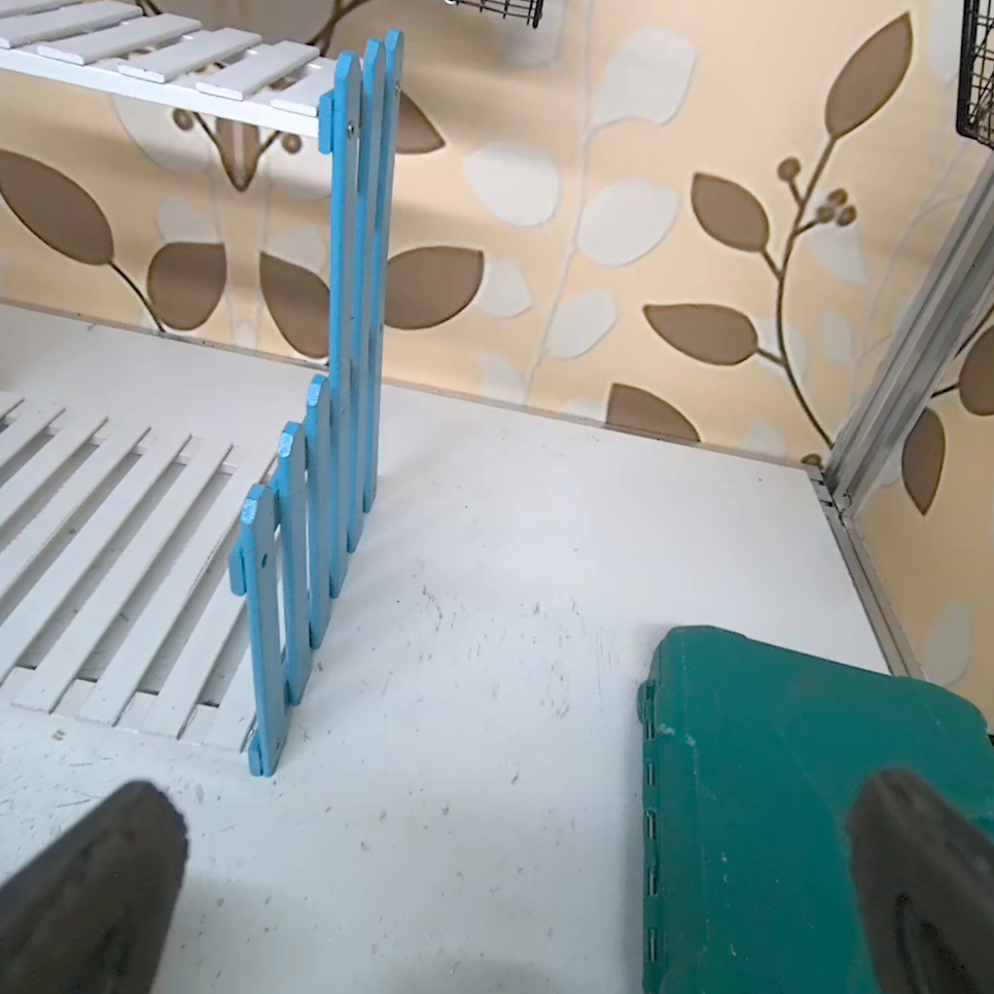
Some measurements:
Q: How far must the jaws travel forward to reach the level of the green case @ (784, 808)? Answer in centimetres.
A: 15.8 cm.
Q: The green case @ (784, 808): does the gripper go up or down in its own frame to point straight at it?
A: Down.
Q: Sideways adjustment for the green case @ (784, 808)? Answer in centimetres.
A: 13.1 cm right.
